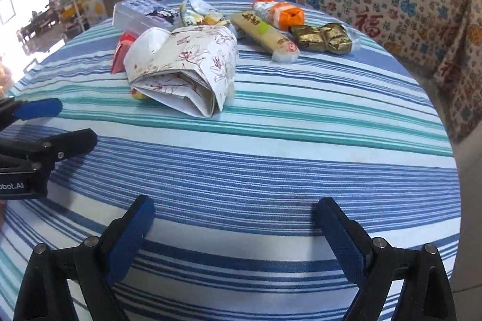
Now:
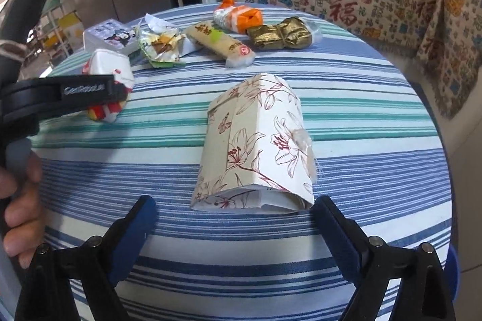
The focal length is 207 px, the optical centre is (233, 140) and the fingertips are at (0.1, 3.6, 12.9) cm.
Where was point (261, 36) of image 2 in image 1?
[305, 36]
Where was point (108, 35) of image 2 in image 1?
[148, 11]
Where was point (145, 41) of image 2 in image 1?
[189, 20]
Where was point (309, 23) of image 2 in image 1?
[350, 32]
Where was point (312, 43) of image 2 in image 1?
[351, 51]
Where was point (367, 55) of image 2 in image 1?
[398, 72]
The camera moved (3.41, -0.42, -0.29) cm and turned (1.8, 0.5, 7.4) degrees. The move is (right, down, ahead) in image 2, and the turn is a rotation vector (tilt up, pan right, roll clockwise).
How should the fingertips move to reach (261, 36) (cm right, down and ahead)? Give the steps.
Match in image 1: (305, 36)
Lens distortion: too large to triangulate
Estimated depth ≈ 21.7 cm
Right of the camera ≈ 3.2 cm
Down from the camera ≈ -12.0 cm
Offset = (right, down, depth) − fingertips = (3.2, -12.0, 21.7) − (0.1, 3.6, 12.9) = (3.1, -15.6, 8.8) cm
Between the fingers? no
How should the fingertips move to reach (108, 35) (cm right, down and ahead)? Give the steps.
Match in image 1: (148, 11)
Lens distortion: too large to triangulate
Estimated depth ≈ 20.6 cm
Right of the camera ≈ -16.0 cm
Down from the camera ≈ -13.5 cm
Offset = (right, down, depth) − fingertips = (-16.0, -13.5, 20.6) − (0.1, 3.6, 12.9) = (-16.1, -17.1, 7.7) cm
Between the fingers? no
